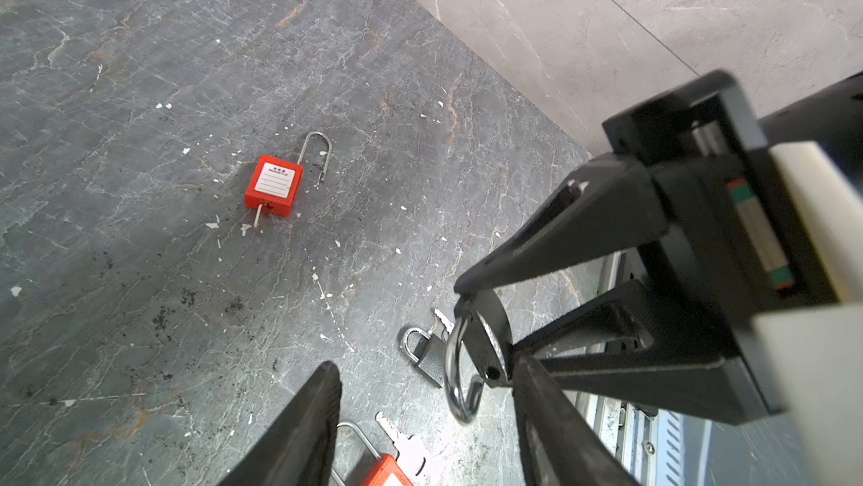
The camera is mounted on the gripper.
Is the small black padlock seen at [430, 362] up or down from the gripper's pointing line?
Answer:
down
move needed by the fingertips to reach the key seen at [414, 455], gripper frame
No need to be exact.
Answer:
left: 1 centimetre, then down: 20 centimetres, then forward: 8 centimetres
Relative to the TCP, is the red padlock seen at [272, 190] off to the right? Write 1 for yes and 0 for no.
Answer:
0
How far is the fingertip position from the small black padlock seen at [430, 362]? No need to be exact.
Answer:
21 centimetres
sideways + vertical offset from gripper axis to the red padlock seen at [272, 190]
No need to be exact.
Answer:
left: 14 centimetres, then down: 4 centimetres
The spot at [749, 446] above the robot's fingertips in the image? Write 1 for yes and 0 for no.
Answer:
0
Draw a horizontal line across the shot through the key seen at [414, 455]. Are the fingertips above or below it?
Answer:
above
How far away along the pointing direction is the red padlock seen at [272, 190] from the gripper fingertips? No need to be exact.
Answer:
20 centimetres
